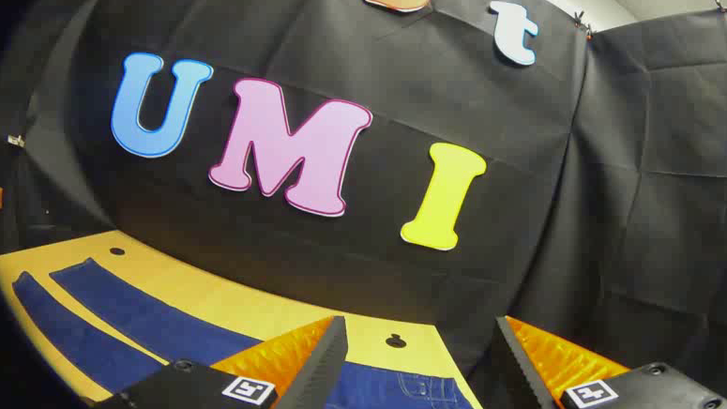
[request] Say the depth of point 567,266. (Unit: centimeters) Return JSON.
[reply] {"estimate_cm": 70.2}
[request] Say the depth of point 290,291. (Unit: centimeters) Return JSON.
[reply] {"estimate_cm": 79.6}
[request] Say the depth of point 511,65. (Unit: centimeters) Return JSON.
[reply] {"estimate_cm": 75.5}
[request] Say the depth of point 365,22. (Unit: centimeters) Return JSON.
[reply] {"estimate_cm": 72.3}
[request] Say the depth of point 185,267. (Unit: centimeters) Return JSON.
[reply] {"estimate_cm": 74.2}
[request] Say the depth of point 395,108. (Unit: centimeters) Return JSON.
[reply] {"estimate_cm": 74.3}
